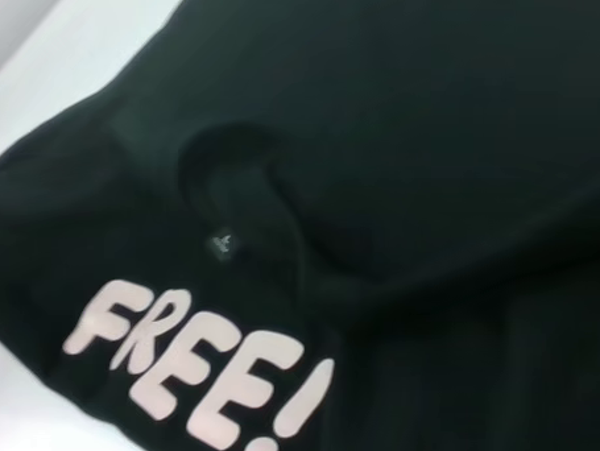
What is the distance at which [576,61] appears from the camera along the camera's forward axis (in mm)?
331

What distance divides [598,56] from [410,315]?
0.430 feet

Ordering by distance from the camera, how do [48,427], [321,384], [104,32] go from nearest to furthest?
[321,384], [48,427], [104,32]

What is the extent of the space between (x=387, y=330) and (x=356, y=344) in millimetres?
13

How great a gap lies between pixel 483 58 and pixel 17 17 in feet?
2.371

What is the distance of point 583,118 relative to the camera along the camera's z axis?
31.3 centimetres

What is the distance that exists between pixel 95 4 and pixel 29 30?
0.184 meters

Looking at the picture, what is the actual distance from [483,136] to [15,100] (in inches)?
21.85

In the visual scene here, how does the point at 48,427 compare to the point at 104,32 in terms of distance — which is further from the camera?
the point at 104,32

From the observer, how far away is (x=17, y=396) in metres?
0.430

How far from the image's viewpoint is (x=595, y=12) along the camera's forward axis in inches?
13.37

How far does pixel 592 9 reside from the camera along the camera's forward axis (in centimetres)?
34.1

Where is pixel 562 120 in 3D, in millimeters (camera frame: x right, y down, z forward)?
(102, -41, 317)

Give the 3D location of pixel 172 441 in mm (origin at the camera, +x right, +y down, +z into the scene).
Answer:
(-53, 89, 329)

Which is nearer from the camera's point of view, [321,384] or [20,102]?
[321,384]

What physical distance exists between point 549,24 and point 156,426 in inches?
9.46

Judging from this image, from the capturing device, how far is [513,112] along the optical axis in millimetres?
332

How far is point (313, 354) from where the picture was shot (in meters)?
0.311

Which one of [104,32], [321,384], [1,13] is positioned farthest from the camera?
[1,13]

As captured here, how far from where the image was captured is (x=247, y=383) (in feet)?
1.051

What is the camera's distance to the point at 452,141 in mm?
340

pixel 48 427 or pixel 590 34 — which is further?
pixel 48 427

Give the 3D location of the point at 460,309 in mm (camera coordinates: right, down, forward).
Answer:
(57, 30, 287)
